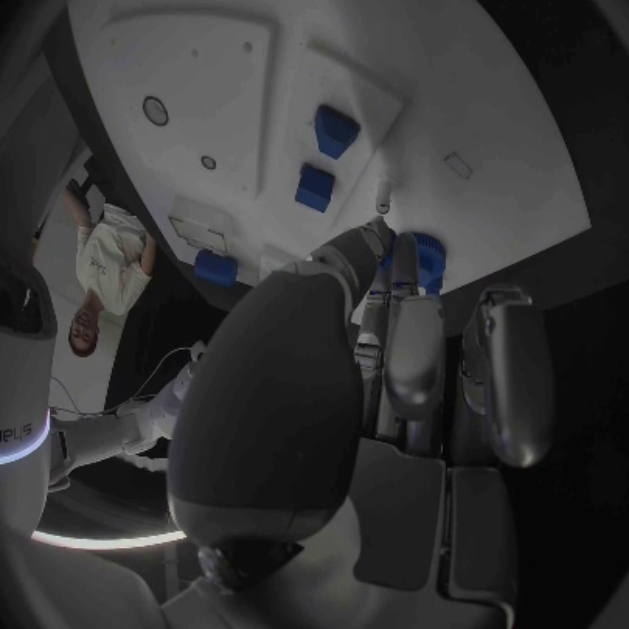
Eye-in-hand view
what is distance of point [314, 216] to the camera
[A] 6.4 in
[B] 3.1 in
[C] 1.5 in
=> A
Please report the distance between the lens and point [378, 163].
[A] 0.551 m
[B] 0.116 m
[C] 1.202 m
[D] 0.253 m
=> B
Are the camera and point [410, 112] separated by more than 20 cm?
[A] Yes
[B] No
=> B
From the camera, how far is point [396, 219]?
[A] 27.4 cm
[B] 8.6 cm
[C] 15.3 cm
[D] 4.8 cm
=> C
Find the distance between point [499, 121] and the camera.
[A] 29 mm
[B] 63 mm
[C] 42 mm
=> B
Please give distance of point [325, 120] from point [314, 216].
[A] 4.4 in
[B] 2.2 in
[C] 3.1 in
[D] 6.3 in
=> C
